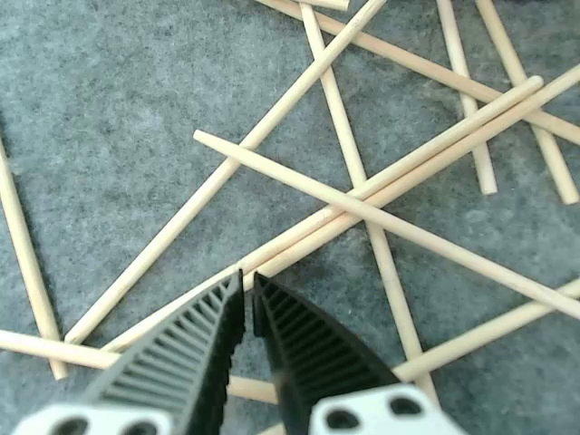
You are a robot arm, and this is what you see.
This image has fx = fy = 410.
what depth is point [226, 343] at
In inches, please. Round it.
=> 4 inches
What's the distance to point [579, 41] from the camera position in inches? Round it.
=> 7 inches
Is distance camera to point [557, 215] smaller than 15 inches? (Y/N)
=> Y
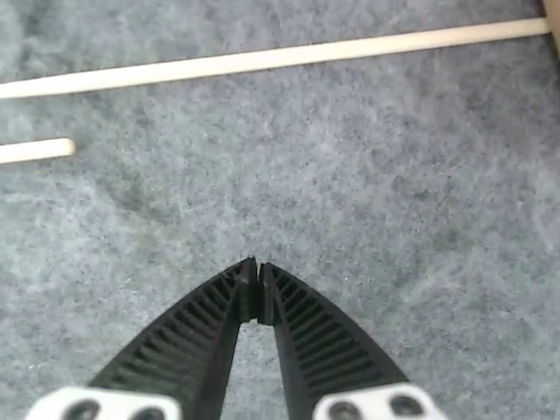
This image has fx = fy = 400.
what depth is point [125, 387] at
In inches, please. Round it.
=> 3 inches
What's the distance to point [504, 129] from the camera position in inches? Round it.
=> 6 inches
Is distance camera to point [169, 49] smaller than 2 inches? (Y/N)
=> N
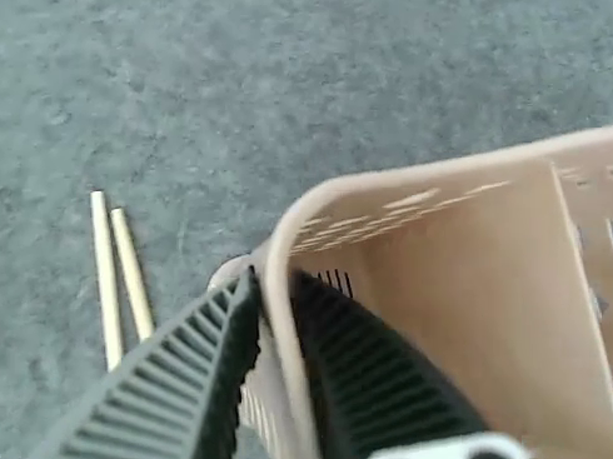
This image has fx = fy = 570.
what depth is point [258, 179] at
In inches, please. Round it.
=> 10 inches
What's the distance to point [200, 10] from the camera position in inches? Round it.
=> 10 inches
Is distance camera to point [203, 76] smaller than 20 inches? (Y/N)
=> Y
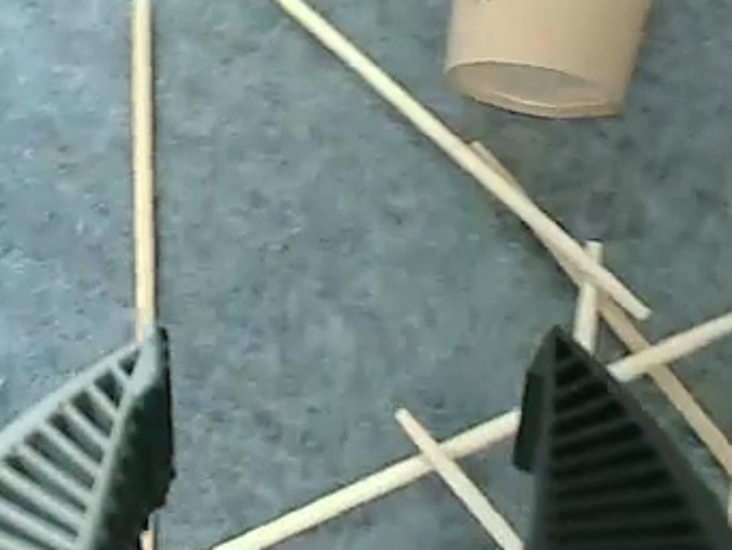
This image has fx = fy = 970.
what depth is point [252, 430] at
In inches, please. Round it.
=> 11 inches
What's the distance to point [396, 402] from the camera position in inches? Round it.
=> 11 inches
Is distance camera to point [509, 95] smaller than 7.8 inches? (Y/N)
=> N
